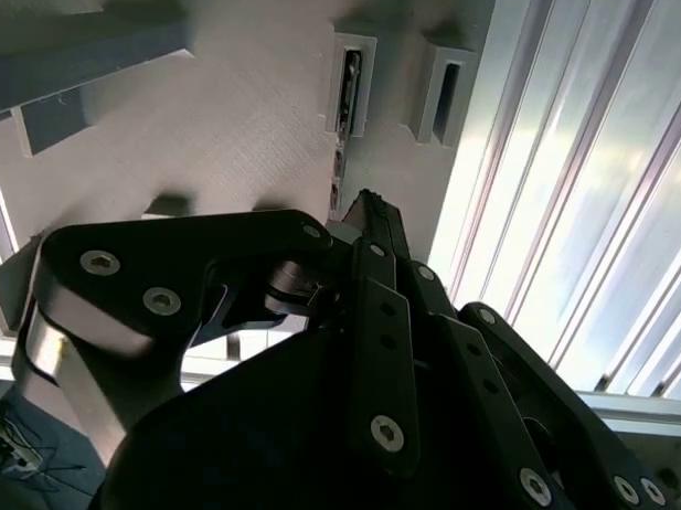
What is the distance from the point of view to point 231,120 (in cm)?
18.5

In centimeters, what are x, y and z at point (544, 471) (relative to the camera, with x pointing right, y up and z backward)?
(3.4, -3.6, -7.2)

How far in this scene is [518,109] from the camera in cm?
18.8

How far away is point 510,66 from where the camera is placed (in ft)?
0.587

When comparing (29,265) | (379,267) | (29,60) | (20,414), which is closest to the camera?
(29,60)

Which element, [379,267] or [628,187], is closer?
[379,267]

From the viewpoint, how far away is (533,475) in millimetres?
69

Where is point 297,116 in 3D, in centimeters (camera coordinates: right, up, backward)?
(-1.8, 5.9, -18.4)

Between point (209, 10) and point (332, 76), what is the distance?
0.184ft

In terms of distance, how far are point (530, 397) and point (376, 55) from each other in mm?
136

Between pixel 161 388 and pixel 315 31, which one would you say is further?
pixel 315 31

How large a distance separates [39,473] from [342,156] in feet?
7.220

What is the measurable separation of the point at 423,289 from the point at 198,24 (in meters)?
0.133

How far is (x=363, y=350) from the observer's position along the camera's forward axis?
0.080 m

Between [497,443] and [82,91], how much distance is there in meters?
0.196

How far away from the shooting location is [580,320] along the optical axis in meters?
0.251

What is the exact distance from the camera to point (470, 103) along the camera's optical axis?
7.28 inches

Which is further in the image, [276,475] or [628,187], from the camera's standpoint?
[628,187]

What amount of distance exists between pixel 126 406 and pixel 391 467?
0.043 meters

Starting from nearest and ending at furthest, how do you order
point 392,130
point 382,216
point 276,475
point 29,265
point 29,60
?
point 276,475 < point 29,60 < point 382,216 < point 392,130 < point 29,265

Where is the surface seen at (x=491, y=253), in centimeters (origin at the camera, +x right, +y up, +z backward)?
(7.9, 0.1, -22.7)

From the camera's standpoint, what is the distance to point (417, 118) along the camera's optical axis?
169 mm

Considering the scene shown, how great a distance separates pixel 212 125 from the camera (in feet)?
0.611
